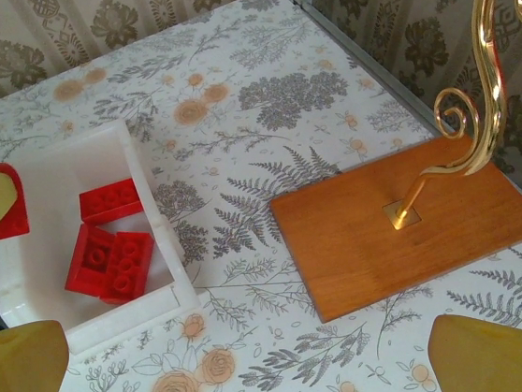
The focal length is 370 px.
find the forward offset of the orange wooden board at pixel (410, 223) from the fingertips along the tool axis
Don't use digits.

Twenty-one centimetres.

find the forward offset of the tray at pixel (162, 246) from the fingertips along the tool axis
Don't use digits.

Seventeen centimetres.

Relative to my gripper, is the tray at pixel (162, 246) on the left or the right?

Left.

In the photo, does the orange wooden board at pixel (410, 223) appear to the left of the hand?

No.

